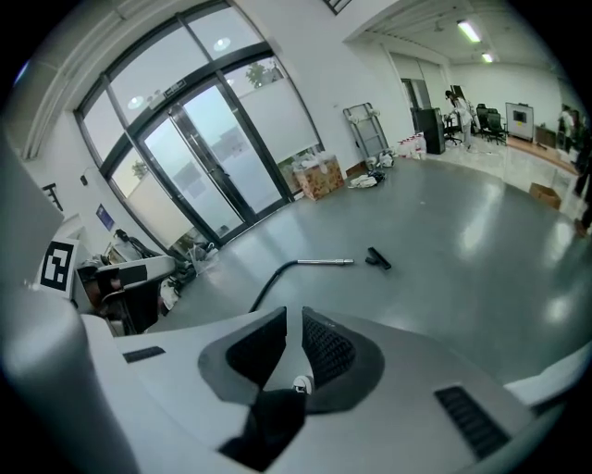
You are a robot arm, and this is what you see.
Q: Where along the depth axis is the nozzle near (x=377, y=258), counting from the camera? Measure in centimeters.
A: Roughly 88.9 centimeters.
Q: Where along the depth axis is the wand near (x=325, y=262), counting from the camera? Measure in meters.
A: Depth: 1.129 meters.
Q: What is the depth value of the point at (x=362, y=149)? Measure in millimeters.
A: I'd estimate 1976 millimeters.
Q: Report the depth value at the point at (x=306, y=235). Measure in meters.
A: About 1.554 meters from the camera.
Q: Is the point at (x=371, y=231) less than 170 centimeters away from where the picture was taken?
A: yes
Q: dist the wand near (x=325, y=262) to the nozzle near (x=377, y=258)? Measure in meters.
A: 0.412 meters or so.
